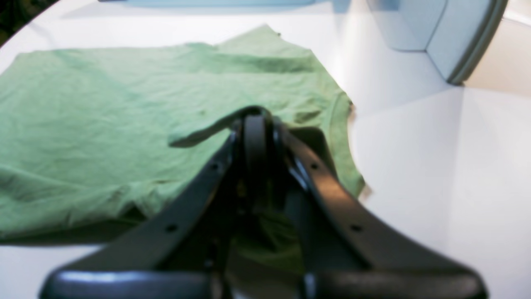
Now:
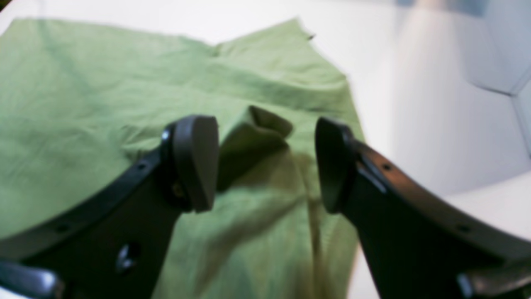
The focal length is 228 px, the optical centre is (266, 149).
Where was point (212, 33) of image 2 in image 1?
[207, 41]
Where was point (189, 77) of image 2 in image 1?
[200, 66]
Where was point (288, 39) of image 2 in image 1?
[265, 35]
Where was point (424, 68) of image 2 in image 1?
[362, 40]
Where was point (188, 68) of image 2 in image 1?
[197, 61]
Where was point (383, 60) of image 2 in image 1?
[334, 39]
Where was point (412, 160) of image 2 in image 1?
[366, 87]
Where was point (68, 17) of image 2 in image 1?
[85, 47]
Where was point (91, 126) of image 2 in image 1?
[135, 105]
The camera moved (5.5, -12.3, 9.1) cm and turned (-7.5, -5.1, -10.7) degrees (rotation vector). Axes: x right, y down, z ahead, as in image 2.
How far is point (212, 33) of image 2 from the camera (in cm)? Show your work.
In image 1: (207, 41)
Lens distortion: small
Corrected for the turn = (207, 41) rotated by (7.5, 5.1, 10.7) degrees = (250, -4)
Parallax in x = 250 - 212 = 38 px
Pixels from centre = 250 - 266 = -16 px
Depth = (focal length × move right - pixels from centre × move ahead) / parallax = (228 × 5.5 - (-16) × 9.1) / 38 = (1254 - (-145.6)) / 38 = 1399.6 / 38 = 36.8 cm
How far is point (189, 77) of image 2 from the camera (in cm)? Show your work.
In image 1: (200, 66)
Lens distortion: small
Corrected for the turn = (200, 66) rotated by (7.5, 5.1, 10.7) degrees = (238, 23)
Parallax in y = 23 - 77 = -54 px
Pixels from centre = 23 - 149 = -126 px
Depth = (focal length × move down - pixels from centre × move ahead) / parallax = (228 × (-12.3) - (-126) × 9.1) / (-54) = (-2804.4 - (-1146.6)) / (-54) = -1657.8 / (-54) = 30.7 cm
